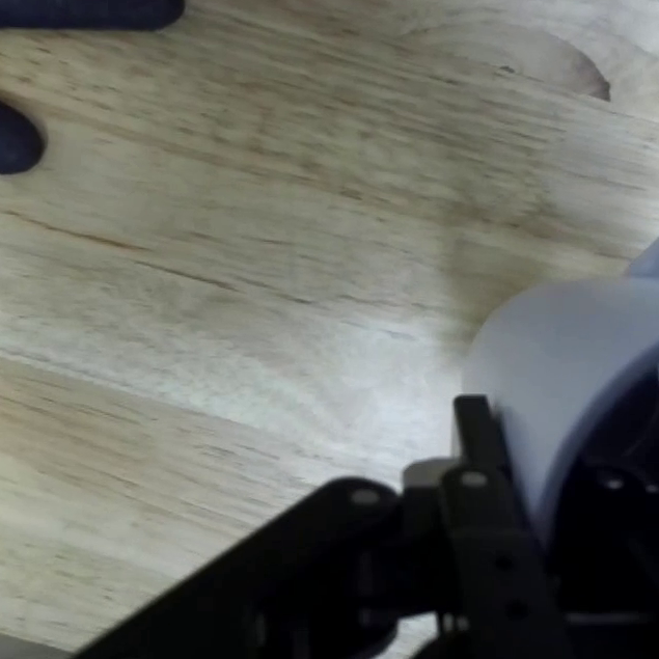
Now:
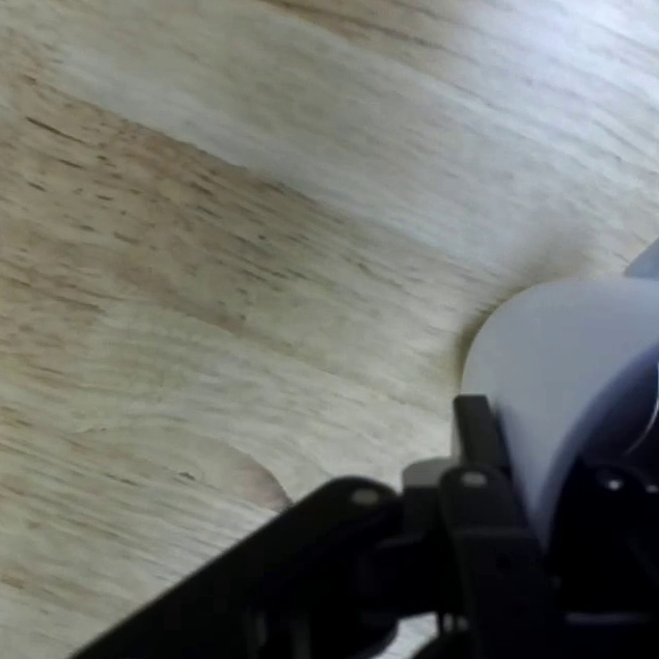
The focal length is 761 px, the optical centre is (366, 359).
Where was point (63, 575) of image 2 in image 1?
[396, 183]
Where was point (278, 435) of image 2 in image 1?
[594, 16]
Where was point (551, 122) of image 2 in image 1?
out of view
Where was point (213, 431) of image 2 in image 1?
[530, 19]
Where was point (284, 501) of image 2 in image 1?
[602, 86]
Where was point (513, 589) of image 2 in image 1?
on the gripper
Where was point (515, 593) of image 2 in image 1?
on the gripper
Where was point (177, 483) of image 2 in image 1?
[498, 78]
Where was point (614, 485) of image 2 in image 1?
on the gripper
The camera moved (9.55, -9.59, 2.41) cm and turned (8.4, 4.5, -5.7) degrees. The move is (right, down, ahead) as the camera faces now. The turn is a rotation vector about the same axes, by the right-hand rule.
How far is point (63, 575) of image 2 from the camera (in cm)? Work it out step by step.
Match in image 1: (396, 183)
Lens distortion: small
With the camera's turn undone = (396, 183) rotated by (-8.4, -4.5, 5.7) degrees = (348, 298)
Shift in x = 348 - 63 = 285 px
Pixels from centre = 348 - 366 = -18 px
Depth = (focal length * move right - pixels from centre * move ahead) / shift = (761 * 9.55 - (-18) * 2.41) / 285 = (7267.55 - (-43.38)) / 285 = 7310.93 / 285 = 25.7 cm
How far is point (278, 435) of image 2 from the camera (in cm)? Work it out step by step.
Match in image 1: (594, 16)
Lens distortion: small
With the camera's turn undone = (594, 16) rotated by (-8.4, -4.5, 5.7) degrees = (546, 167)
Shift in x = 546 - 278 = 268 px
Pixels from centre = 546 - 366 = 180 px
Depth = (focal length * move right - pixels from centre * move ahead) / shift = (761 * 9.55 - 180 * 2.41) / 268 = (7267.55 - 433.8) / 268 = 6833.75 / 268 = 25.5 cm
